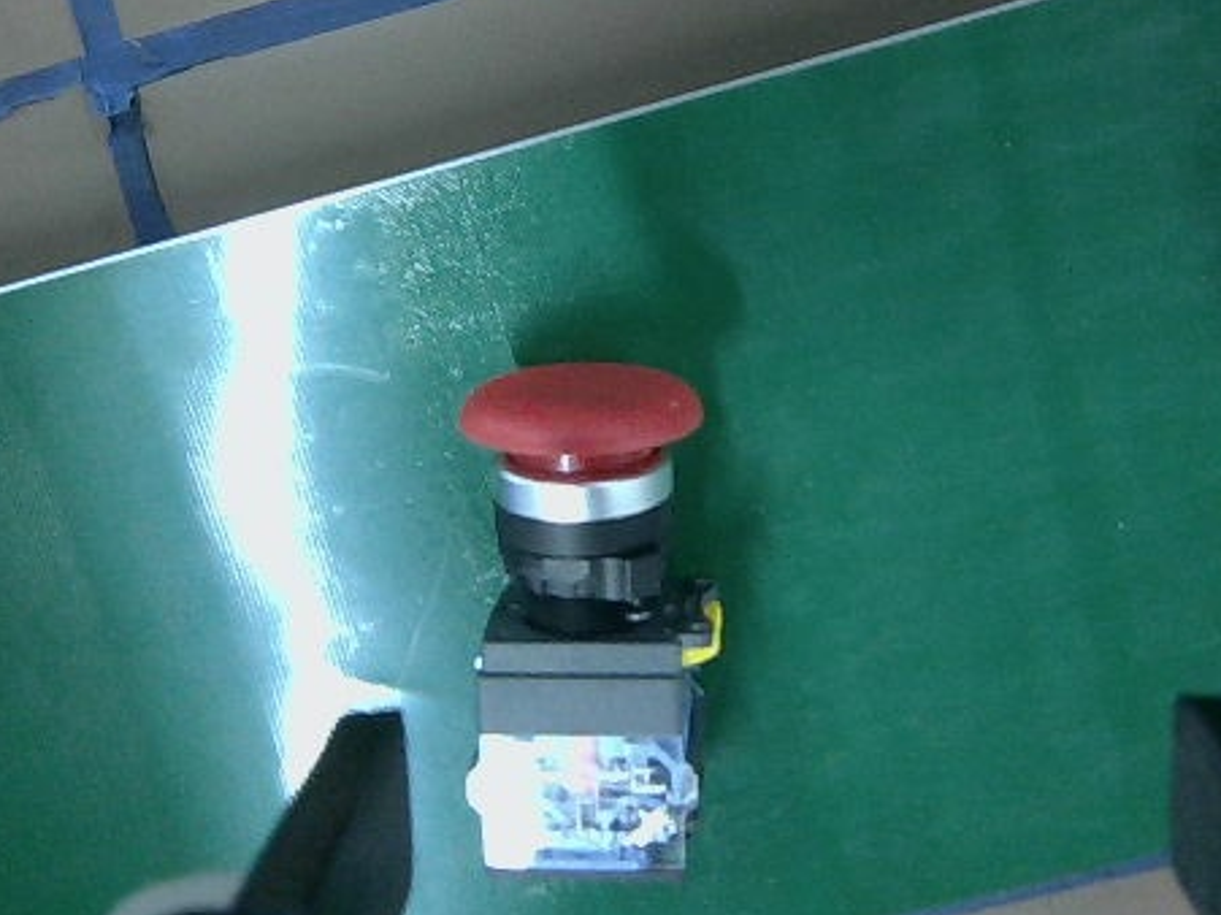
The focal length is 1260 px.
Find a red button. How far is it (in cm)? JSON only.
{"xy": [569, 418], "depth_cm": 19.7}
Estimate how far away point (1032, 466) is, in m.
0.22
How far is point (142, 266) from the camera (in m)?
0.22
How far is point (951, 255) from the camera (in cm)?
21.7
